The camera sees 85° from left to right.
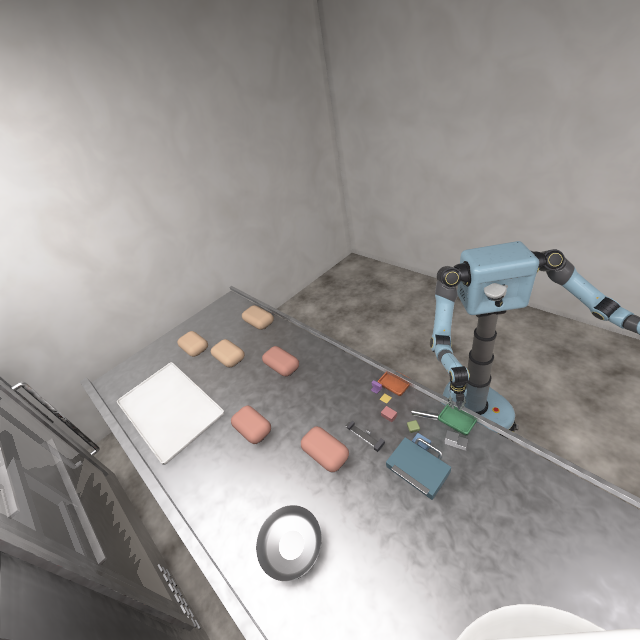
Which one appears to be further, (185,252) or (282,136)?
(282,136)

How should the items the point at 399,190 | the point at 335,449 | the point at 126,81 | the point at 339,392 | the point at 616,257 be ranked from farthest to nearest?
the point at 399,190, the point at 616,257, the point at 126,81, the point at 339,392, the point at 335,449

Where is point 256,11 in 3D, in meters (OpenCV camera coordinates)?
(-0.517, -2.513, 2.847)

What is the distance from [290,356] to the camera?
2238mm

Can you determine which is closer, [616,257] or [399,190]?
[616,257]

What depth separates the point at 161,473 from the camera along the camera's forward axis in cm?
187.1

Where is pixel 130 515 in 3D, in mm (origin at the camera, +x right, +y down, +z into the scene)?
(-1300, 1342, 2398)

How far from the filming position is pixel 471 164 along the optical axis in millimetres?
3080

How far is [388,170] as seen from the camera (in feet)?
12.148

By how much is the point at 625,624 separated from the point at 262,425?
1565 mm

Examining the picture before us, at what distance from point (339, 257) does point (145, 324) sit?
8.484 feet

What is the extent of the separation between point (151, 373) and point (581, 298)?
263.0 cm

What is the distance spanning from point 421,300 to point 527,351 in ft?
3.794

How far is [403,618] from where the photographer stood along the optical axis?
4.122 feet

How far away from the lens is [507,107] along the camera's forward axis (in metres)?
2.656

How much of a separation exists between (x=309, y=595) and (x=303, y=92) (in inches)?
153.40

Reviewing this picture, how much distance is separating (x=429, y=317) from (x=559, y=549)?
2.473 m

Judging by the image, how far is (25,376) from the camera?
2.586 m

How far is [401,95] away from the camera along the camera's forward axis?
315.5 centimetres

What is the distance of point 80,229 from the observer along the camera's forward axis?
251.0cm

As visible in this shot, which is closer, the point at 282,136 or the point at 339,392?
the point at 339,392

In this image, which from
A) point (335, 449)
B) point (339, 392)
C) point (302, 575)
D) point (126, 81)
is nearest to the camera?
point (302, 575)

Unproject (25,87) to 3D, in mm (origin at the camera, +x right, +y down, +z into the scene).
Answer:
(-1741, -1375, 2067)
